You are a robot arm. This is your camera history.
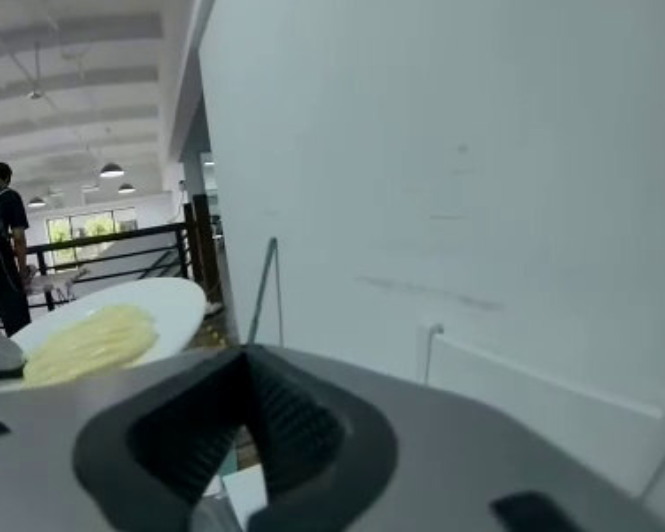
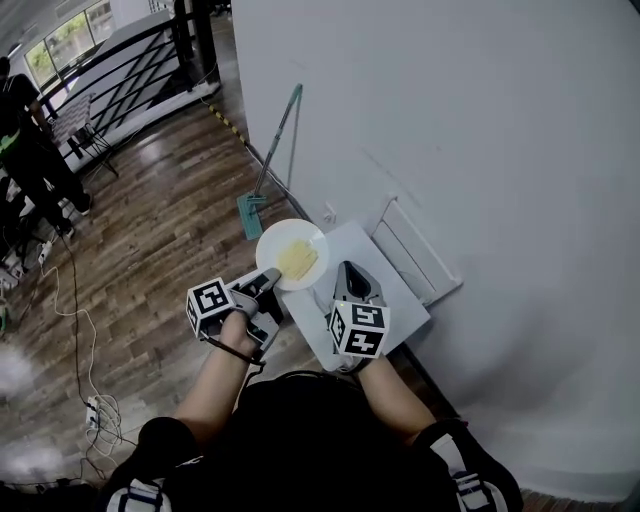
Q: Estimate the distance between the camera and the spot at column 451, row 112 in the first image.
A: 0.321 meters.
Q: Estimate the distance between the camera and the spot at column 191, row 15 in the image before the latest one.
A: 0.918 meters.
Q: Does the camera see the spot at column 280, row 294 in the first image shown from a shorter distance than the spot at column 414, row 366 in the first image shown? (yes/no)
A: No.
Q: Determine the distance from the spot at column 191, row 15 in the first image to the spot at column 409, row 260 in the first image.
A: 1.648 meters.
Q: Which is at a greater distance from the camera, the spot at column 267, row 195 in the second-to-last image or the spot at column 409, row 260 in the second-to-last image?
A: The spot at column 267, row 195 in the second-to-last image.
